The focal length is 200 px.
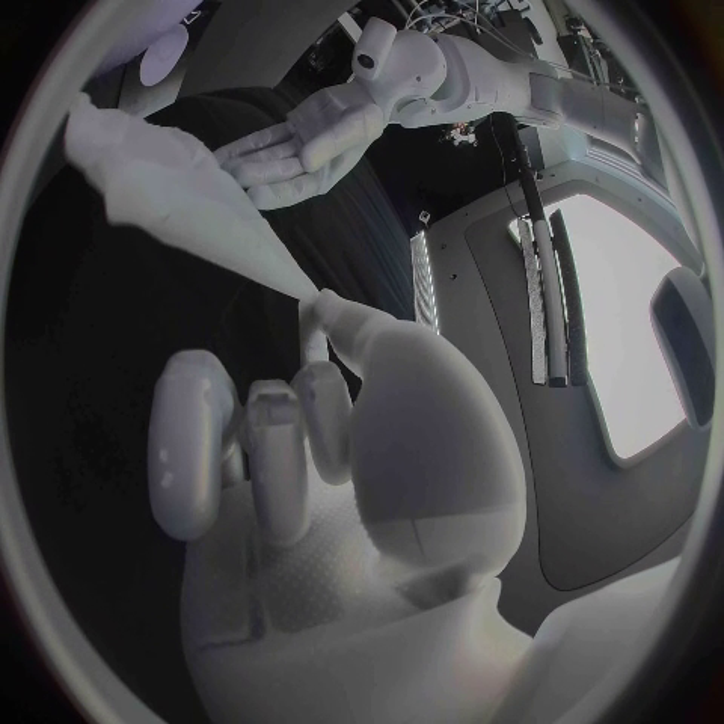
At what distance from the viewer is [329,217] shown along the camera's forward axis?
1093mm

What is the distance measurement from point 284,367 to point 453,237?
7.960 feet

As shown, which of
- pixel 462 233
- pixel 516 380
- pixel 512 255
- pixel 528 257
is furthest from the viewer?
pixel 462 233

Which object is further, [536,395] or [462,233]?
[462,233]

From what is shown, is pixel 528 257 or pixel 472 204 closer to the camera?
pixel 528 257

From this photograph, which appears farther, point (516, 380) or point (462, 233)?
point (462, 233)

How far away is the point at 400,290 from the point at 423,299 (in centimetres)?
37.5

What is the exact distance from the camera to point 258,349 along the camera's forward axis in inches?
23.85

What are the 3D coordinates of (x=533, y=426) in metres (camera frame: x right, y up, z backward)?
(1.058, -0.313, -0.925)

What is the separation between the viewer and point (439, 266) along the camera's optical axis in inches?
84.78

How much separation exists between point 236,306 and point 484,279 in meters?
1.947

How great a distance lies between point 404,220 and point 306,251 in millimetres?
2408

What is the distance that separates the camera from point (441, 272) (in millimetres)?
2103

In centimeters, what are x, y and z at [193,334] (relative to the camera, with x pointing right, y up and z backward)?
(-42.9, 5.7, -43.5)

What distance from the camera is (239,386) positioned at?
1.720 feet

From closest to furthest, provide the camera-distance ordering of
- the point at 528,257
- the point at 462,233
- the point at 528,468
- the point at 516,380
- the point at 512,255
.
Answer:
1. the point at 528,257
2. the point at 528,468
3. the point at 516,380
4. the point at 512,255
5. the point at 462,233

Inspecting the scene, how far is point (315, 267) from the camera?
3.029 ft

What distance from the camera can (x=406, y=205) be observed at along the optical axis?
8.318ft

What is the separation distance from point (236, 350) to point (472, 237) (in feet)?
7.999

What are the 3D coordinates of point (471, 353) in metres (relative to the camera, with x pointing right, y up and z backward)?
(0.901, 0.045, -1.452)

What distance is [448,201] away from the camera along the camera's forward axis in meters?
2.297

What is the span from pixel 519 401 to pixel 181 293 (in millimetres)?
1678

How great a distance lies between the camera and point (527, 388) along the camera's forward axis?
1.038m
